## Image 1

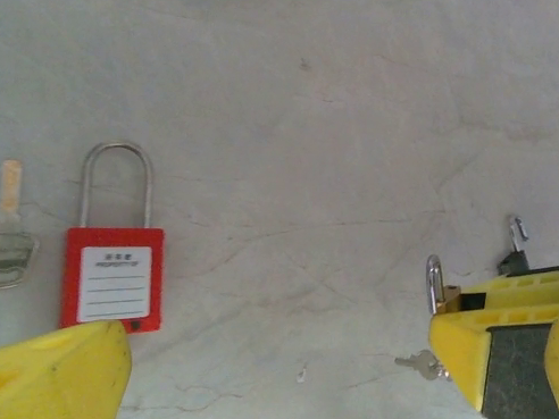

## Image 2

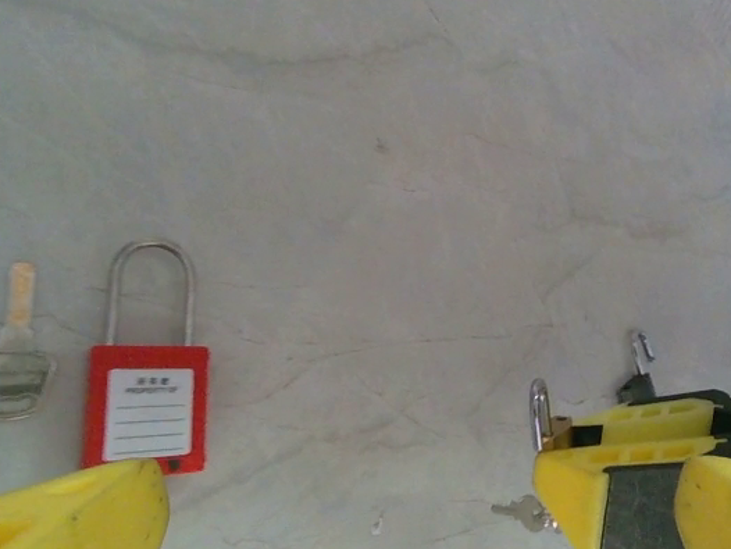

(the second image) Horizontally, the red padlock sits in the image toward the left.
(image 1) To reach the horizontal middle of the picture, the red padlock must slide right.
